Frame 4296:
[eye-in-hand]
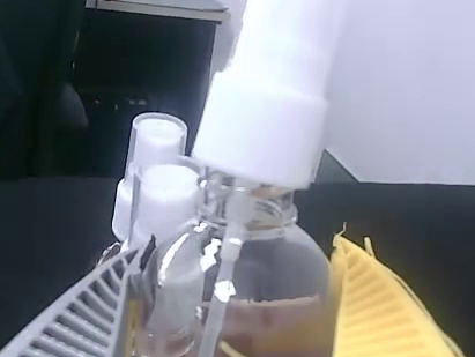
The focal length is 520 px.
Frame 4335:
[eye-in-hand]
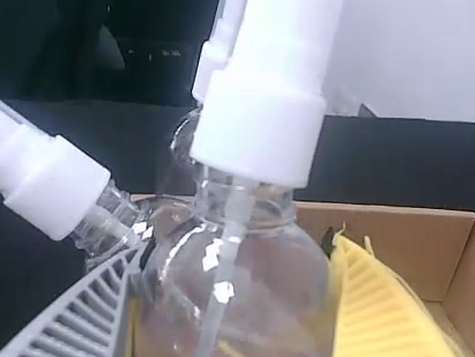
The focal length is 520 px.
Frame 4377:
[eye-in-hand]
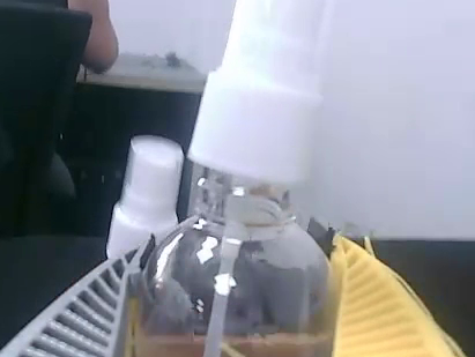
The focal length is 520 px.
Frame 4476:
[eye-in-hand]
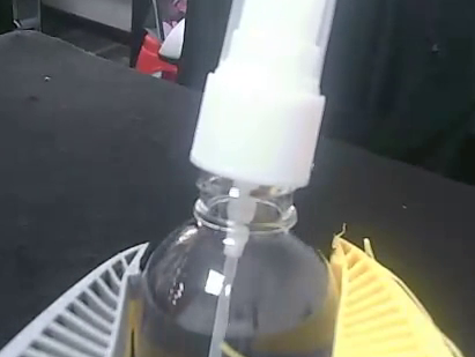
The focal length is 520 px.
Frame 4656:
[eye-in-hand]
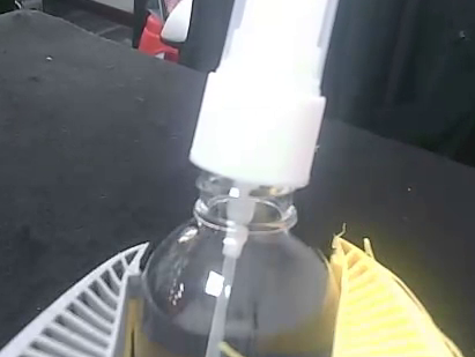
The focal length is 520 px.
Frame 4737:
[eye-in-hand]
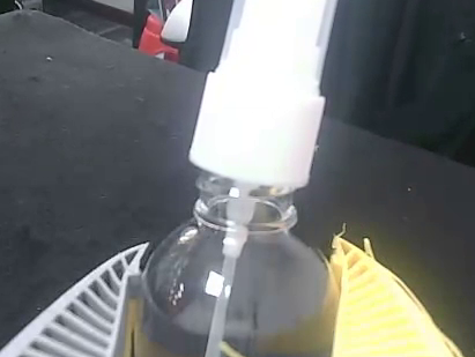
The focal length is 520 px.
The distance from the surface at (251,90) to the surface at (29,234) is 26.9 centimeters.
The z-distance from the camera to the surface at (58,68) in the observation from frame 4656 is 50.6 centimeters.
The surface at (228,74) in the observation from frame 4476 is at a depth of 10.0 centimeters.
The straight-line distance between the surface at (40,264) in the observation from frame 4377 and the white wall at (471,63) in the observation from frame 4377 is 87.5 centimeters.
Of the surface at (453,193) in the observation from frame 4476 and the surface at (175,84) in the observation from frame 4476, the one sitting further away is the surface at (175,84) in the observation from frame 4476.
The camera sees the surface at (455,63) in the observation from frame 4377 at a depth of 101.7 centimeters.
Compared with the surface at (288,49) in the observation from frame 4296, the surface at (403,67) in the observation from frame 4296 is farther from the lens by 105.3 centimeters.
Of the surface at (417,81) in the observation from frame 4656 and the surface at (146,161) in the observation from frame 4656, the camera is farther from the surface at (417,81) in the observation from frame 4656.
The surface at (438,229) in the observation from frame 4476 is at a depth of 41.8 centimeters.
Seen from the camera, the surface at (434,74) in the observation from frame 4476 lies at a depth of 60.5 centimeters.
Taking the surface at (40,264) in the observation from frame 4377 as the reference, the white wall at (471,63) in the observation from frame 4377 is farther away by 59.1 centimeters.
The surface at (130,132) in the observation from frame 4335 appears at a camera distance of 39.1 centimeters.
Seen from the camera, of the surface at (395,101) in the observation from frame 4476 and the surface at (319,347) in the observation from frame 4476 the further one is the surface at (395,101) in the observation from frame 4476.
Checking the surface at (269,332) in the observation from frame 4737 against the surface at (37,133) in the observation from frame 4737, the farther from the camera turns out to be the surface at (37,133) in the observation from frame 4737.
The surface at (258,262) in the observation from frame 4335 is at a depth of 10.3 centimeters.
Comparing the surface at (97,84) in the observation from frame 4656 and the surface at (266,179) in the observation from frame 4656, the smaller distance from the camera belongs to the surface at (266,179) in the observation from frame 4656.
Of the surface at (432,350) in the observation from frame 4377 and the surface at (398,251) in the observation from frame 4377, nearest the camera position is the surface at (432,350) in the observation from frame 4377.
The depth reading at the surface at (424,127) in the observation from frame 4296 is 109.8 centimeters.
